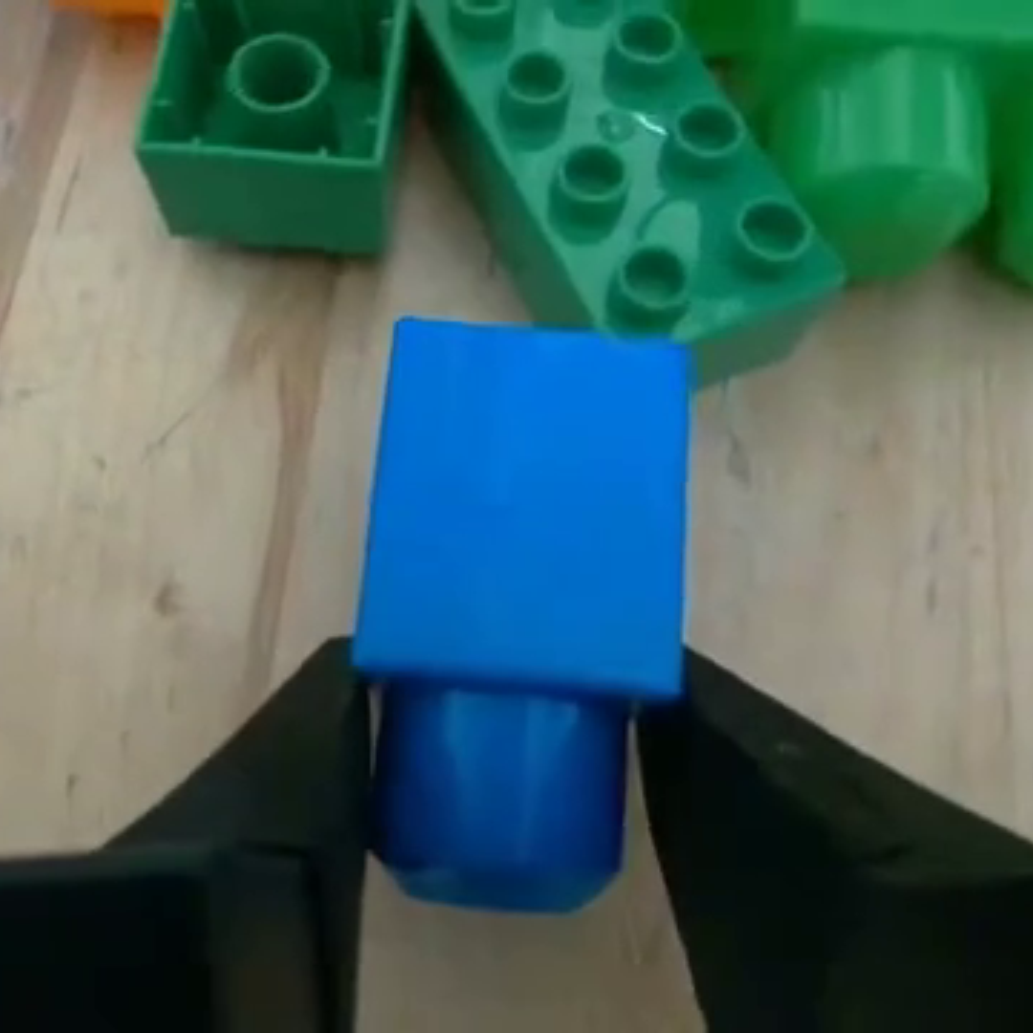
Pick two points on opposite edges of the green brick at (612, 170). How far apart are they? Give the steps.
Real size ≈ 3.4 cm
Endpoints: (498, 248), (721, 96)
Size in the image = √((721 - 498)² + (248 - 96)²) = 270 px
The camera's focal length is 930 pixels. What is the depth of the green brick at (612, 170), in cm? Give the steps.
Depth = focal length · real size / size in the image = 930 · 3.4 / 270 = 11.7 cm
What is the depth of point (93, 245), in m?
0.139
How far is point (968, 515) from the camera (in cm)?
12.5
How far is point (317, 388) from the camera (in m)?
0.131
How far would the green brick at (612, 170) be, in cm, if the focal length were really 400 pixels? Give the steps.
Depth = focal length · real size / size in the image = 400 · 3.4 / 270 = 5.0 cm
